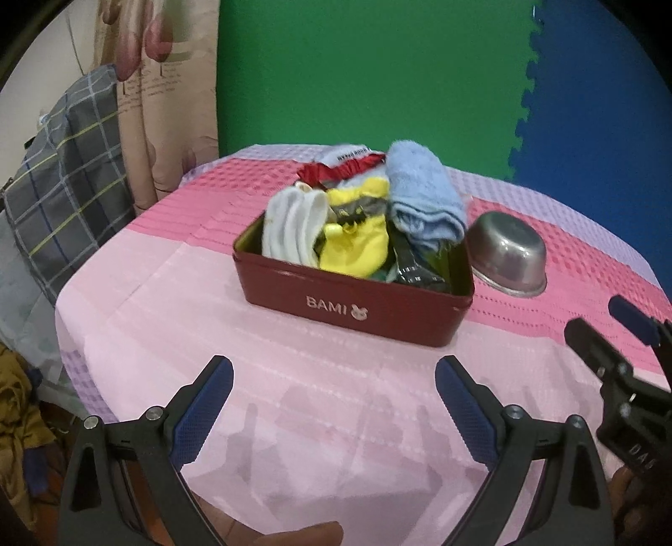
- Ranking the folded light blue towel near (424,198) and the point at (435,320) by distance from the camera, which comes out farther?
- The folded light blue towel near (424,198) is deeper.
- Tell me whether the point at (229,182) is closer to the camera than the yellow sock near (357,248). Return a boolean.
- false
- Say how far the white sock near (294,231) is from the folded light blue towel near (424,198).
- Roughly 10.8 centimetres.
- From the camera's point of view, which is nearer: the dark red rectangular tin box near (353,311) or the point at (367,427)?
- It's the point at (367,427).
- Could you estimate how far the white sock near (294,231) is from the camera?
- It's roughly 18.0 centimetres from the lens.
